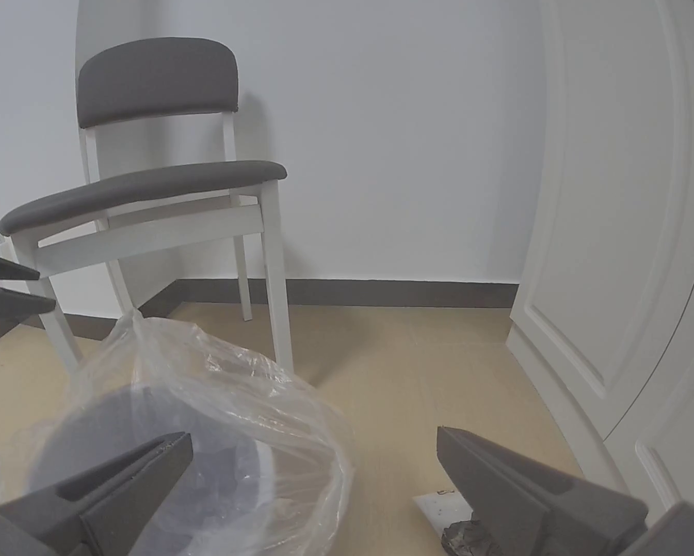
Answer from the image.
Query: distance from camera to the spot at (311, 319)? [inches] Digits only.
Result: 31.5
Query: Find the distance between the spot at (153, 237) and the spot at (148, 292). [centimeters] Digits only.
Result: 56.6
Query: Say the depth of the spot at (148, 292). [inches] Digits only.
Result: 27.2
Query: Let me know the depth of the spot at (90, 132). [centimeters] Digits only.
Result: 40.5
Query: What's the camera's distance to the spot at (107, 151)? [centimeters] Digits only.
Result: 46.7
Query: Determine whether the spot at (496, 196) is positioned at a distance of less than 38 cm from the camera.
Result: no
